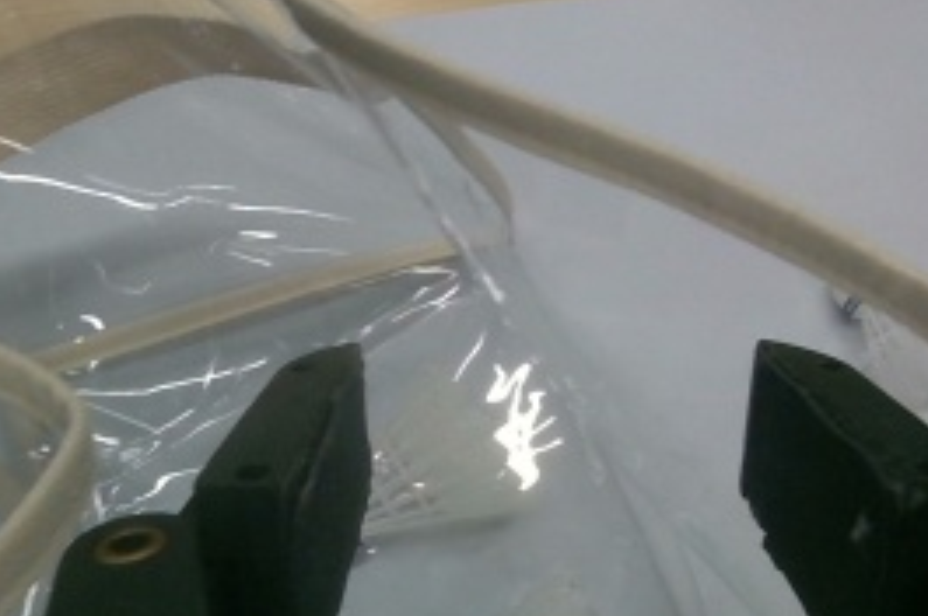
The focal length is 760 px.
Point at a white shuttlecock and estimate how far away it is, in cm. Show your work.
Position in the image: (442, 484)
Opposite edges: (423, 383), (448, 524)
Apparent span = sqrt((448 - 423)**2 + (524 - 383)**2) = 143 px
Real span ~ 5.7 cm
Distance from the camera = focal length * real span / apparent span = 760 * 5.7 / 143 = 30.3 cm
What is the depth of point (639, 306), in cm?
35.0
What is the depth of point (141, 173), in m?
0.309
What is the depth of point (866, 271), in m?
0.130
